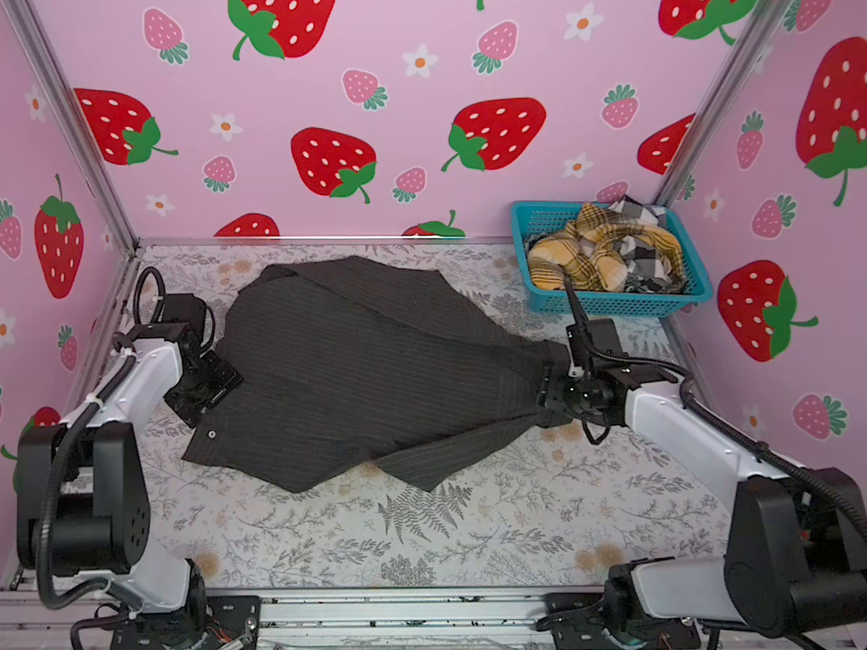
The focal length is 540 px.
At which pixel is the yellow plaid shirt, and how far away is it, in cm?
(585, 253), 108.1 cm
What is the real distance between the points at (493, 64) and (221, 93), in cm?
49.9
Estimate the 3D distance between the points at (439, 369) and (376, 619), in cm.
42.3
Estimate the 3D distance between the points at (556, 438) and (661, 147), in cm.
62.1
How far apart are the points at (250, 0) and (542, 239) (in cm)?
70.5
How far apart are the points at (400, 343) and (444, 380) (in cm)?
11.6
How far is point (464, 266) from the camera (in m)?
1.190
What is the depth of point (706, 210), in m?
1.044
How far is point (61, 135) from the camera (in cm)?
100.6
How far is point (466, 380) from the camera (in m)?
1.002
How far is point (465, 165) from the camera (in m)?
1.121
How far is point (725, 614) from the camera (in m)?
0.516
